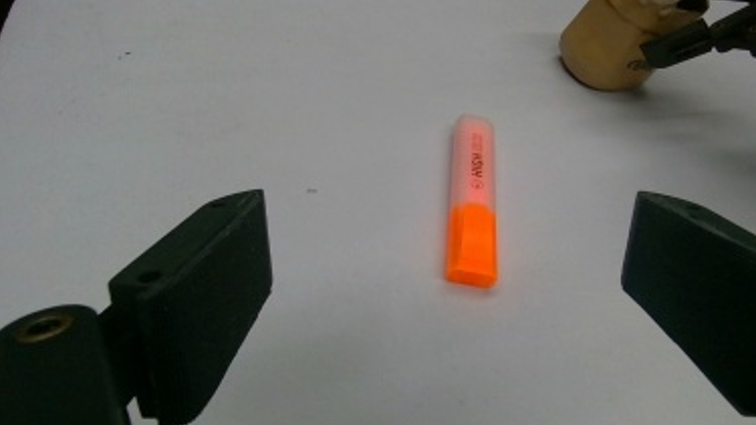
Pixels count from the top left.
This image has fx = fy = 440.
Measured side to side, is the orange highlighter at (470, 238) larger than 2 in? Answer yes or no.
No
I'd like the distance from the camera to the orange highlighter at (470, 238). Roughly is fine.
About 0.21 m from the camera.
